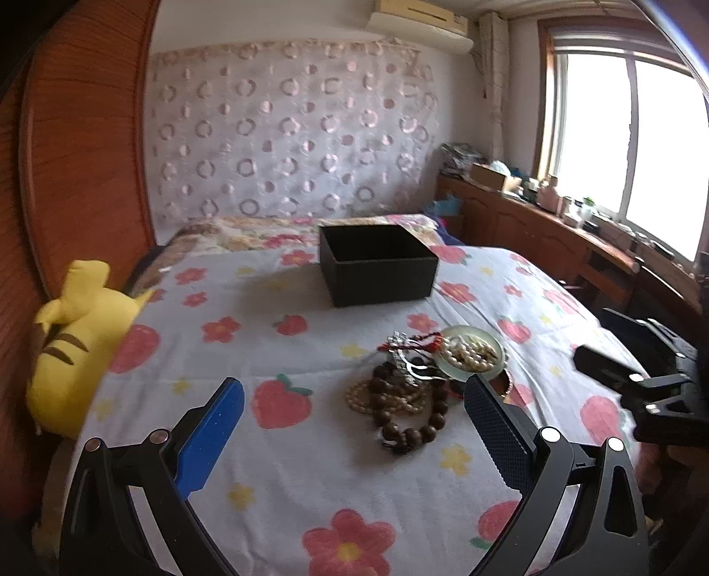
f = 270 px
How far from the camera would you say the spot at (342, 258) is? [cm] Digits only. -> 40.3
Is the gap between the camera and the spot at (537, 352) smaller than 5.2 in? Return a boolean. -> False
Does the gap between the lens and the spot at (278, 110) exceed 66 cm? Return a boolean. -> True
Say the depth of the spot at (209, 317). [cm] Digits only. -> 28.4
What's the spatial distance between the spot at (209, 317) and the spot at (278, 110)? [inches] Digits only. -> 77.2
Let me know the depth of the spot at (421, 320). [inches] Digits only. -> 12.0
